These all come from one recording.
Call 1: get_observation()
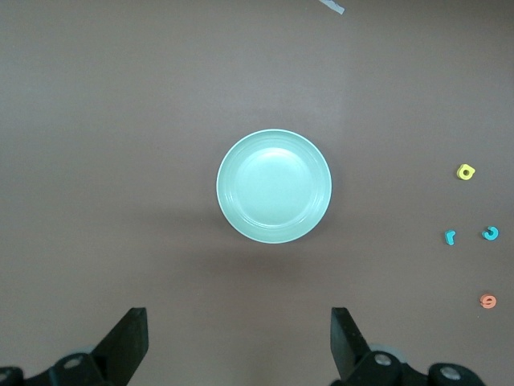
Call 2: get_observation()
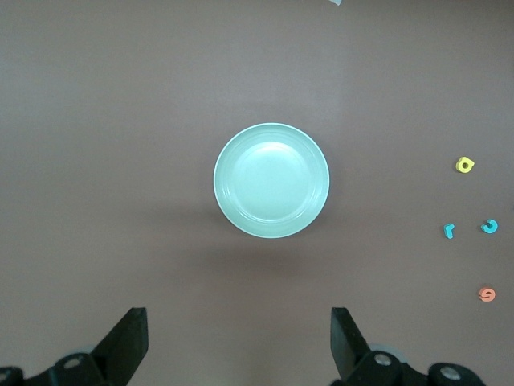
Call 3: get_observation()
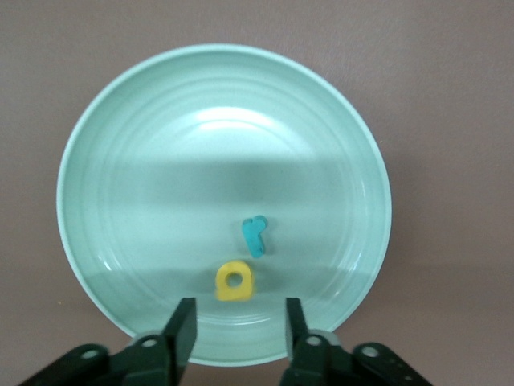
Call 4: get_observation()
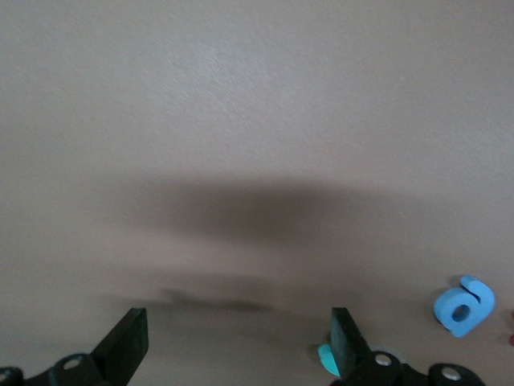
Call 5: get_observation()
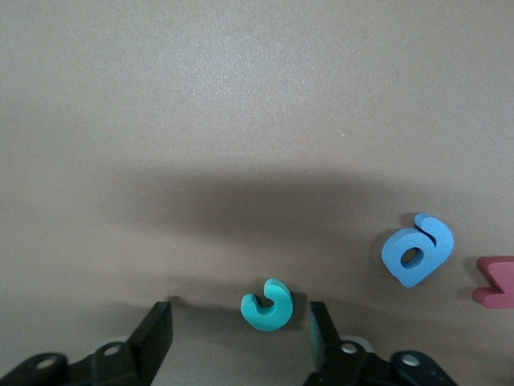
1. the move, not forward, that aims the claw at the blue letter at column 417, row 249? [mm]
87 right; 38 up
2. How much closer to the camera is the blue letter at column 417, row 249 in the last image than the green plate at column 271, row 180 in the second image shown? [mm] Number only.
399
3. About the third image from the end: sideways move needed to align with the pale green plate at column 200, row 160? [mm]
27 left
